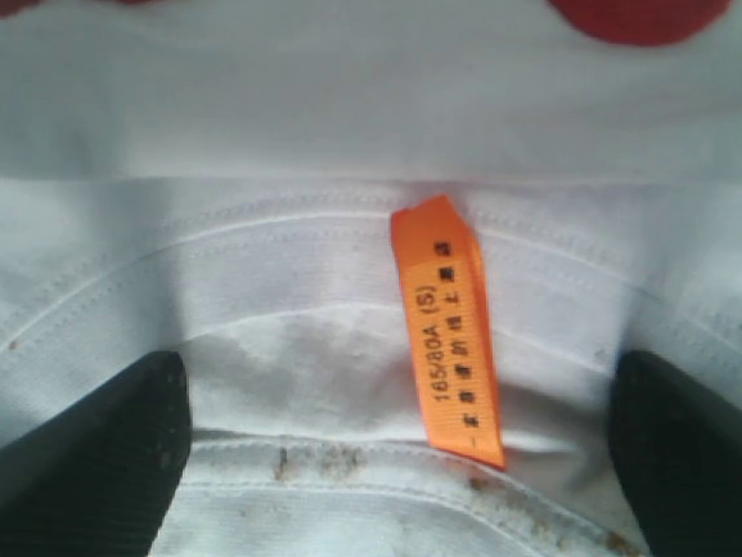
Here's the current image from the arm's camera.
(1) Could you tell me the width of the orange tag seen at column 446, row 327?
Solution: About 0.5in, judging by the image.
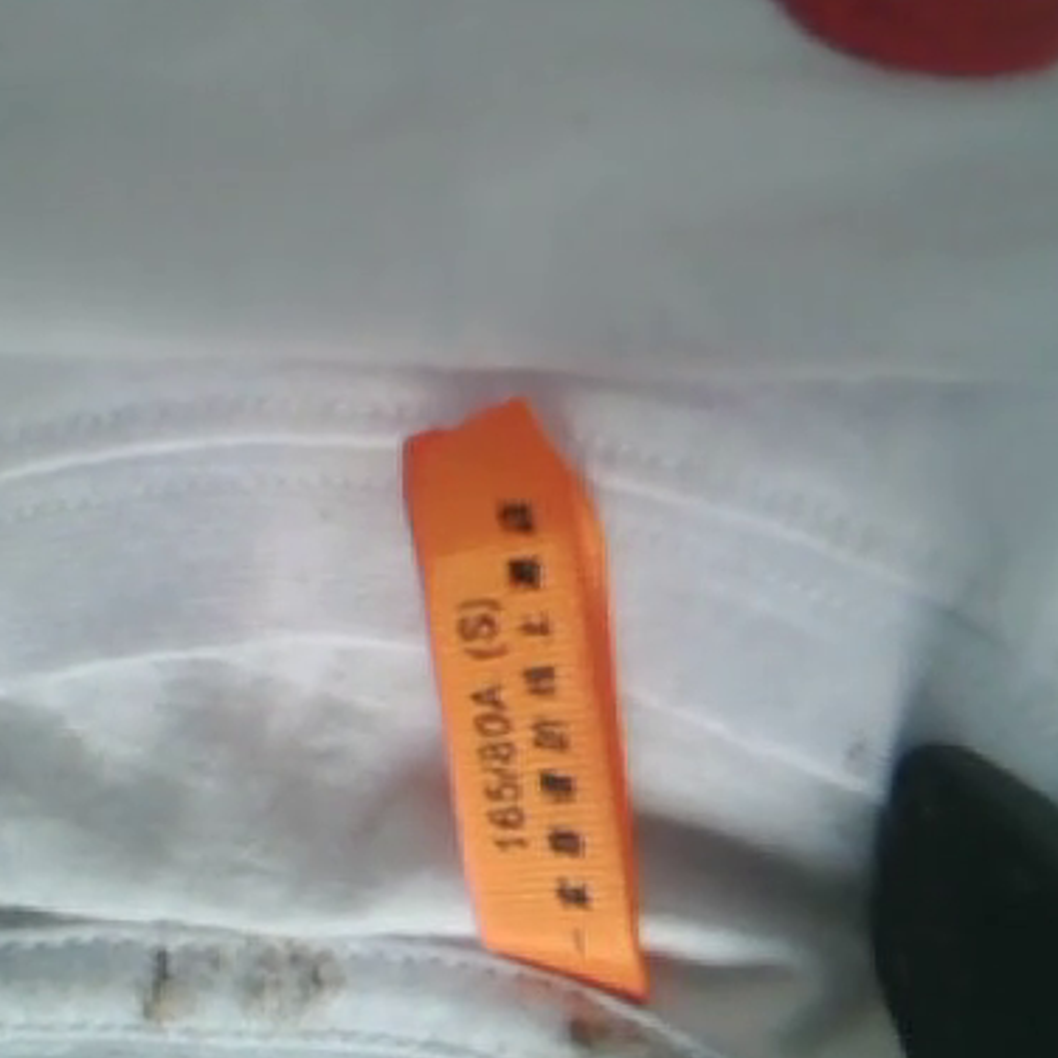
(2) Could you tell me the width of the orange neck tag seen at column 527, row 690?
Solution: About 0.5in, judging by the image.
